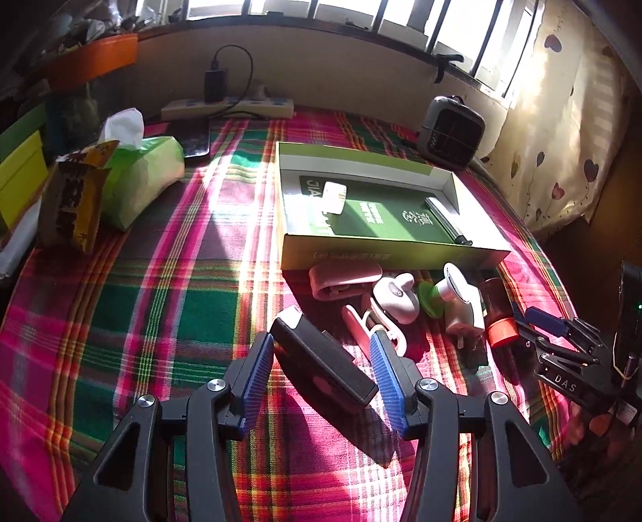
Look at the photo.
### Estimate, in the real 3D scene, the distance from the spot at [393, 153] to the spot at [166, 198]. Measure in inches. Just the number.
14

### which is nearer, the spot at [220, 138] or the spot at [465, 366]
spot at [465, 366]

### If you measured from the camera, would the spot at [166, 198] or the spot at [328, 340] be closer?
spot at [328, 340]

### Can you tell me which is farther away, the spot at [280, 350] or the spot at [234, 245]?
spot at [234, 245]

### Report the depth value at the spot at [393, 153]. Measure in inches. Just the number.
15

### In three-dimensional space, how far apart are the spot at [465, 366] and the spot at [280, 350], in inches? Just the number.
5

